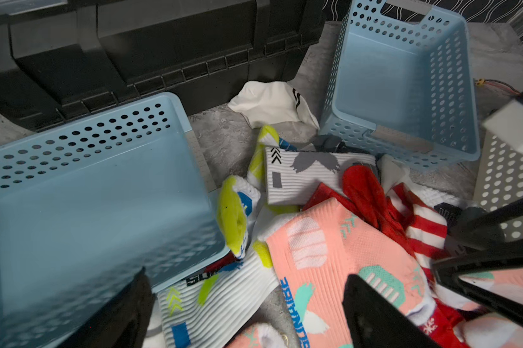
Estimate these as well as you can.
Question: How much reach is still needed along the approach axis to get level with the black toolbox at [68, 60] in meters? Reply in plain English.
Answer: That'd be 0.161 m.

Question: Tell me the sideways offset of the black toolbox relative to the end effector. I need it in meters. Reply in plain English.
Answer: 0.172 m left to line up with the black toolbox.

